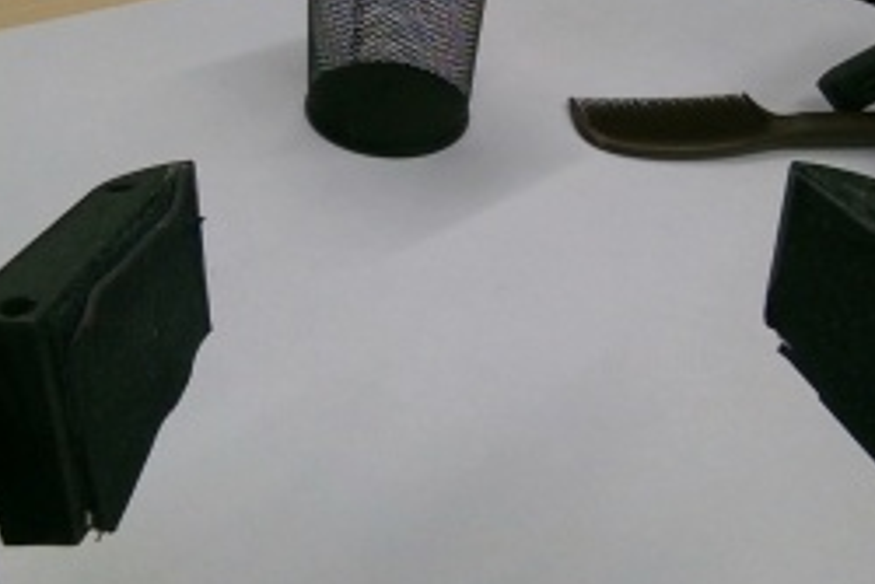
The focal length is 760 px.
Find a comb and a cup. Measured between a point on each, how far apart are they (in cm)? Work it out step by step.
Comb: pixel (694, 127), depth ≈ 39.8 cm
Cup: pixel (407, 92), depth ≈ 34.2 cm
Offset across the image ≈ 14.8 cm
Depth offset = 39.8 − 34.2 = 5.6 cm
Straight-line distance = √(offset across the image² + depth offset²) = √(14.8² + 5.6²) = 15.8 cm
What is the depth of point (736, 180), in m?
0.382
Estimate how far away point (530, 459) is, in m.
0.243
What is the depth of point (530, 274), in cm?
31.1
